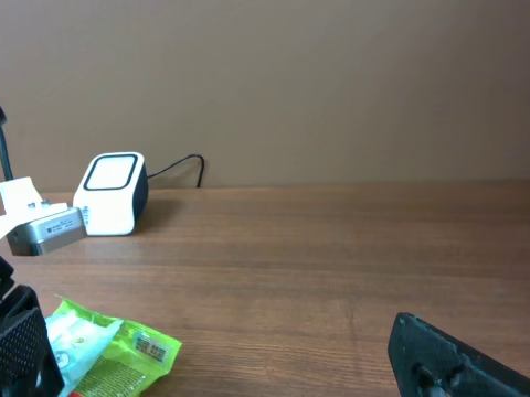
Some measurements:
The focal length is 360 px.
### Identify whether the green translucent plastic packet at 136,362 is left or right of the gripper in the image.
Left

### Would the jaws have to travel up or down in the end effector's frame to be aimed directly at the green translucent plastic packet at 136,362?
Down

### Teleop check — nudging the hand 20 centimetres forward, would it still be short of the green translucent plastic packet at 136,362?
No

